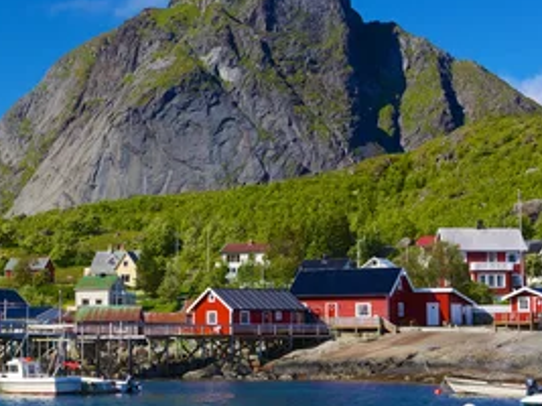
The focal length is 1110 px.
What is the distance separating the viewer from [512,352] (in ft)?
251

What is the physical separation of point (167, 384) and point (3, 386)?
42.2ft

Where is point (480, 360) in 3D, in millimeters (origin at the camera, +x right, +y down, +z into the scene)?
(13998, 10559, 76761)

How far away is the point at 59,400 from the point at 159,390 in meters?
9.02

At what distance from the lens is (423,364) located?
7873cm

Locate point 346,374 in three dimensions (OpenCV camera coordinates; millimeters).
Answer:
(5323, 12293, 81162)

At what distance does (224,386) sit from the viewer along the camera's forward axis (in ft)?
247

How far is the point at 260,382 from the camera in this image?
7897 centimetres

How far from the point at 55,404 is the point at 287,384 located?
64.6 feet

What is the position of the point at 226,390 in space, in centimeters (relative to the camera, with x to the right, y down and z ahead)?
(-287, 1188, 7106)

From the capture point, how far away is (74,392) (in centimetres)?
6810

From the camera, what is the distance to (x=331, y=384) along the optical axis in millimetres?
75279

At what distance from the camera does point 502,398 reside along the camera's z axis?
6380 cm

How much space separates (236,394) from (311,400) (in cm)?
681

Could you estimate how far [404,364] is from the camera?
261 ft

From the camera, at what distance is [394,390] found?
6949 cm
